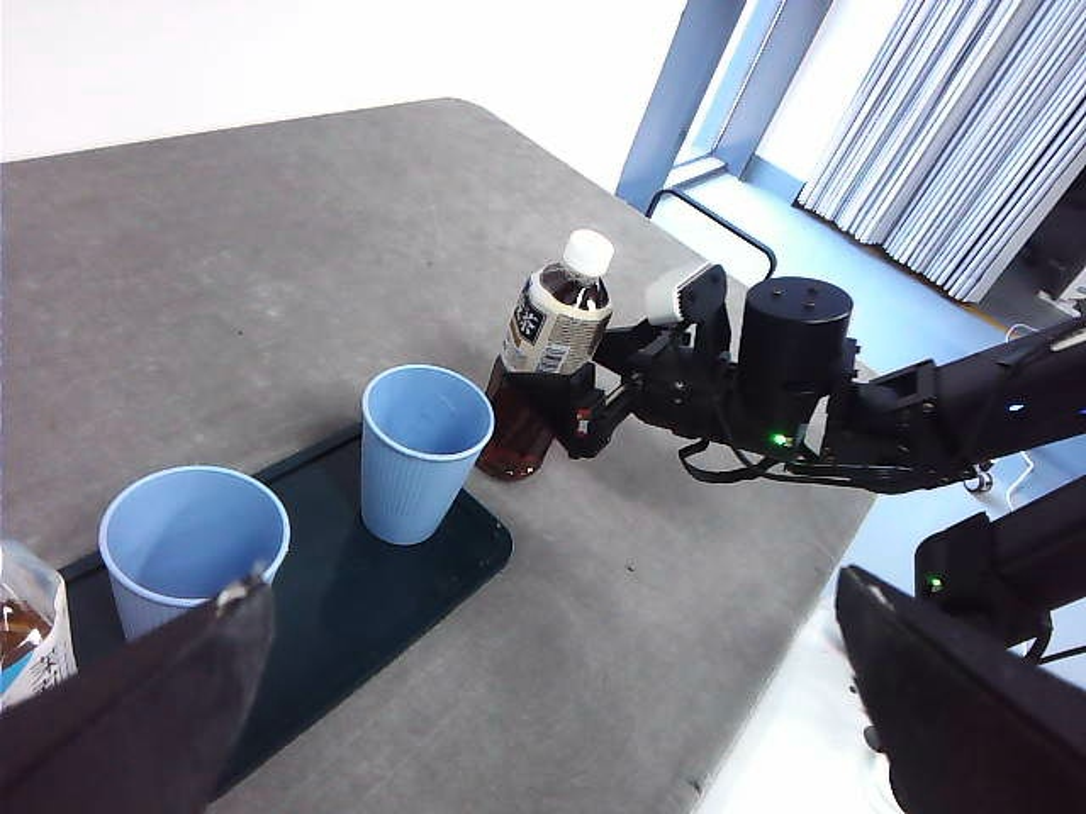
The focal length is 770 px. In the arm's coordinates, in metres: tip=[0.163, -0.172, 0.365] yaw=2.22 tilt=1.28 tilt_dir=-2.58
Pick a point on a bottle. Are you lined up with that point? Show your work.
Bottle: at (559, 324)
Going straight down, the gripper lands: below the image
Gap right in the image ~ 0.048 m
Gap up in the image ~ 0.369 m
Image right, in the arm's axes = (cos(yaw), sin(yaw)) = (cos(2.22), sin(2.22)) = (-0.605, 0.797)
Image up, in the arm's axes = (-sin(yaw), cos(yaw)) = (-0.797, -0.605)
Move = gap right * image right + gap up * image up = 0.048 * (-0.605, 0.797) + 0.369 * (-0.797, -0.605) = (-0.323, -0.185) m
New position = tip + move = (0.163, -0.172) + (-0.323, -0.185) = (-0.160, -0.357) m
Distance to move = sqrt((-0.323)**2 + (-0.185)**2) = 0.372 m
Lined up (within 0.02 m)? 0.372 >= 0.02, so no
